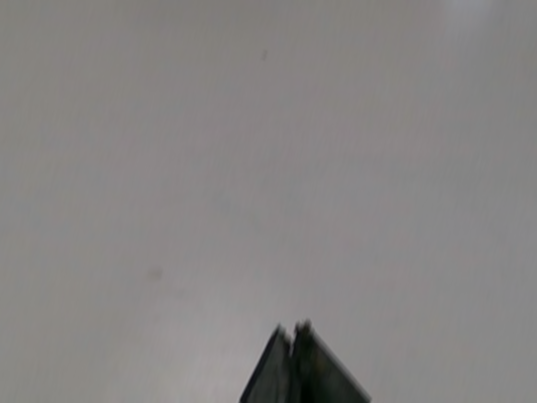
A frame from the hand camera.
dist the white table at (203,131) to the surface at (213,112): 2.5 cm
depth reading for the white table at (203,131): 31.2 cm
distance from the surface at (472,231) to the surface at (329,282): 7.4 cm
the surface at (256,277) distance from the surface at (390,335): 5.1 cm
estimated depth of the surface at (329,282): 21.7 cm
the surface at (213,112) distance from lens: 33.3 cm
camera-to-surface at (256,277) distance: 21.6 cm
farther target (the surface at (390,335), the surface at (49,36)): the surface at (49,36)
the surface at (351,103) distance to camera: 35.9 cm
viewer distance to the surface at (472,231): 25.2 cm
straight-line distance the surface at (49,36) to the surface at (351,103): 22.5 cm
